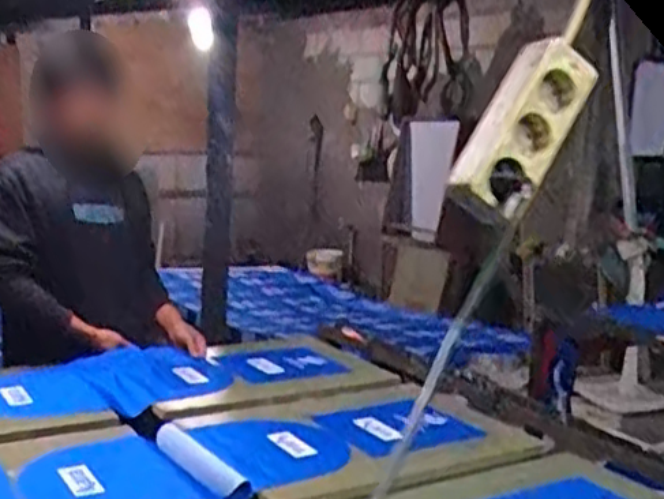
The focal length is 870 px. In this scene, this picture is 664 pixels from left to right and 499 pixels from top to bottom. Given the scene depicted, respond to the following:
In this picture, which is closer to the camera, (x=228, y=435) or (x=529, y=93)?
(x=529, y=93)

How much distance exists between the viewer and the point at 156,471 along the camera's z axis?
1.730m

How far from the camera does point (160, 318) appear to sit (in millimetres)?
2295

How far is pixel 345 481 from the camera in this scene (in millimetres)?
1562

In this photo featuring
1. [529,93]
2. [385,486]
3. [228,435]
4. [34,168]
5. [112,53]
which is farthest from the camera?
[112,53]

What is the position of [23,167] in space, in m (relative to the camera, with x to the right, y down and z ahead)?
(-0.728, -0.195, 2.022)

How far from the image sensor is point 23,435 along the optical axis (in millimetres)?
1716

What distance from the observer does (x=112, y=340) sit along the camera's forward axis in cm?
213.6

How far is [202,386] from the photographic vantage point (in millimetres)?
2091

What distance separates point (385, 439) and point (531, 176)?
121.0 cm

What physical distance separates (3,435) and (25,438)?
0.189ft

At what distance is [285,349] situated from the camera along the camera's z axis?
2271 mm

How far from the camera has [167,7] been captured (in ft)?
7.634

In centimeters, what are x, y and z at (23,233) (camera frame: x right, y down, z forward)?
(-83.0, -4.2, 230.5)

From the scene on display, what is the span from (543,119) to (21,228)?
1.858 meters

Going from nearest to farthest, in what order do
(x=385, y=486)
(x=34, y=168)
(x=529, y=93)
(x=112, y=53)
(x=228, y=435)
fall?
1. (x=529, y=93)
2. (x=385, y=486)
3. (x=228, y=435)
4. (x=34, y=168)
5. (x=112, y=53)

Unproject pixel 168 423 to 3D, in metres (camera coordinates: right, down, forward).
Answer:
(-0.338, 0.360, 1.777)

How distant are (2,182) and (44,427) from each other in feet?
2.142

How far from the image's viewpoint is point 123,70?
2.346m

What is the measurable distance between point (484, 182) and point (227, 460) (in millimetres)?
1212

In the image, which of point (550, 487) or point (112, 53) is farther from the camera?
point (112, 53)

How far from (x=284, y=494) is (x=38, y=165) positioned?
0.972 m

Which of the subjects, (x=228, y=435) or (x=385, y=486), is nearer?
(x=385, y=486)
